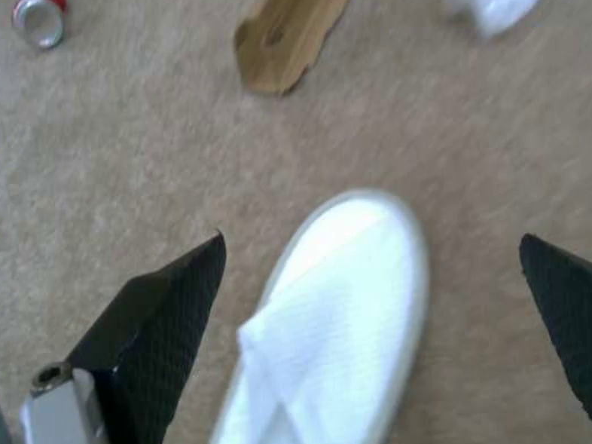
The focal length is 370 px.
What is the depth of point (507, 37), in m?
0.37
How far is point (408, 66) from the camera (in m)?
0.38
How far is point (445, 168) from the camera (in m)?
0.31
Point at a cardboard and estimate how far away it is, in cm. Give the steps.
Pixel: (277, 41)
Edges: (258, 9), (323, 44)
Size in pixels = sqrt((323 - 258)^2 + (44 - 9)^2) = 74 px
Actual size: about 7.6 cm
Depth = focal length * actual size / size in pixels = 370 * 7.6 / 74 = 38.0 cm
